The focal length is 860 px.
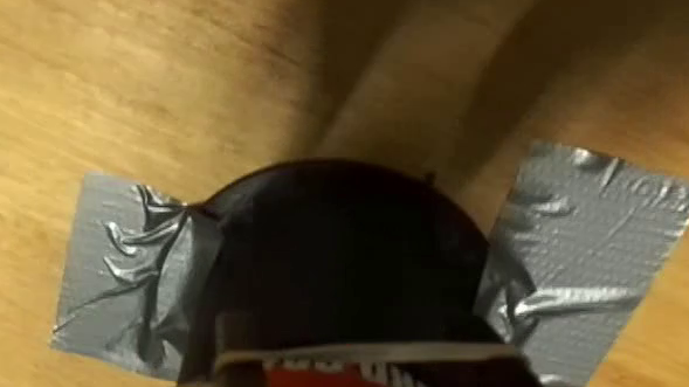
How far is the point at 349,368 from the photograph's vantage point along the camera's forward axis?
15.4 centimetres

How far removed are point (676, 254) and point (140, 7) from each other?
0.162m

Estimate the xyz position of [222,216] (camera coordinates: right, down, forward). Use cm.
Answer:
(-3.5, 0.7, 24.5)

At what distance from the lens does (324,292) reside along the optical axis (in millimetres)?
198

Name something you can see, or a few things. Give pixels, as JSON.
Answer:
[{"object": "pale rubber band", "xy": [366, 353]}]

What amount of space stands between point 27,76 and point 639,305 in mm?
187

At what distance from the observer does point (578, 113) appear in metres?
0.237

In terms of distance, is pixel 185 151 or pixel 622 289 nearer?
pixel 185 151

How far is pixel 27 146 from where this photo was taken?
239mm

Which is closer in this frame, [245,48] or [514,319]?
[245,48]

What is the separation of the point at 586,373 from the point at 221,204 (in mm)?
123

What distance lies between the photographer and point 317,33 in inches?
8.87

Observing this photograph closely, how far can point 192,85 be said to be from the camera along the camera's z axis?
0.760 feet

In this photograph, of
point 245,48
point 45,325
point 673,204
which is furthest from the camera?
point 45,325

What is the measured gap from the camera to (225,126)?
237 millimetres

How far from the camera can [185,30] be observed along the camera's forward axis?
22.4 cm

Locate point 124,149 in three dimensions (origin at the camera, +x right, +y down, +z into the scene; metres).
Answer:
(-0.063, -0.013, 0.240)

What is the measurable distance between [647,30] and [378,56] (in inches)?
2.52
